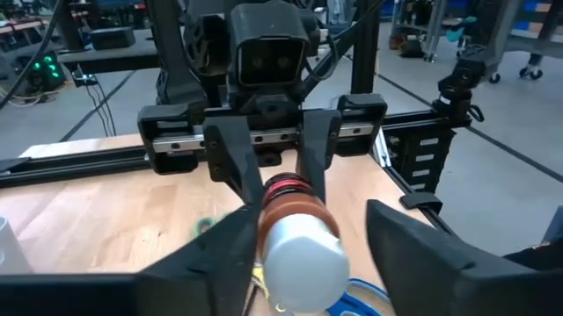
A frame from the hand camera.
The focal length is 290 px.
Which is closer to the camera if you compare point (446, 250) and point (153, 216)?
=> point (446, 250)
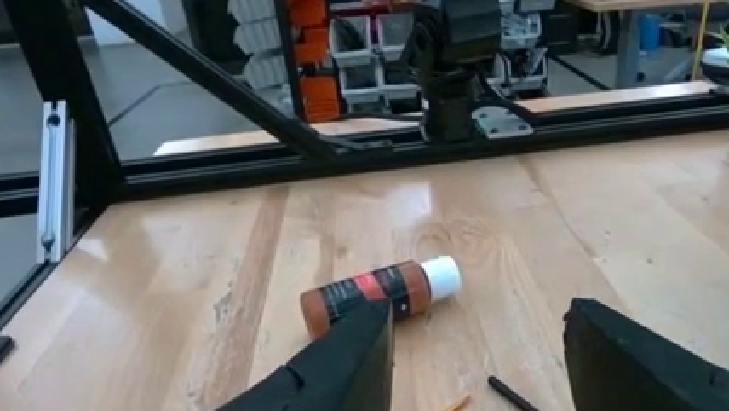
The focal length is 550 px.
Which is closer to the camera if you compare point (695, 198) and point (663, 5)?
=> point (695, 198)
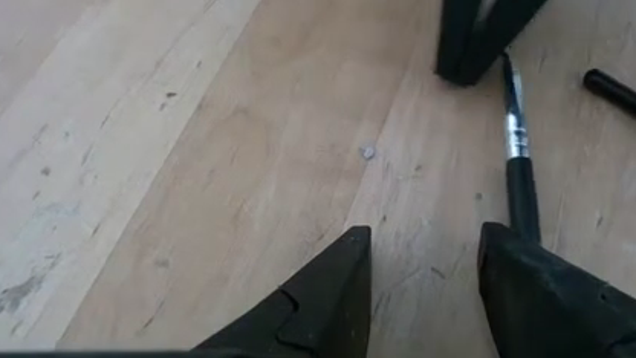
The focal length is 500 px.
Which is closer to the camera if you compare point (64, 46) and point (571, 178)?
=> point (571, 178)
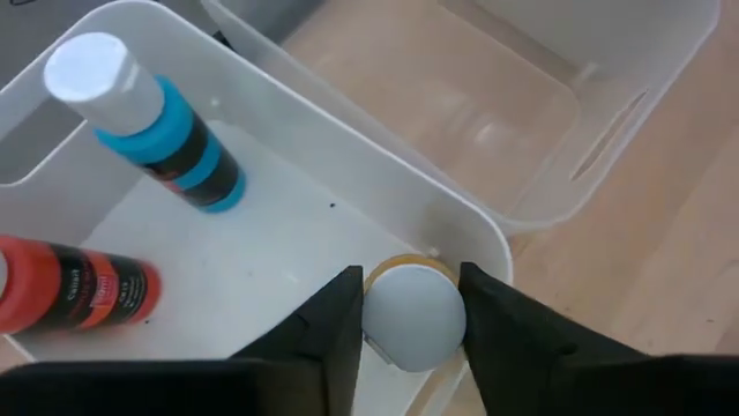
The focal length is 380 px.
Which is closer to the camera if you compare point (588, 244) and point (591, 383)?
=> point (591, 383)
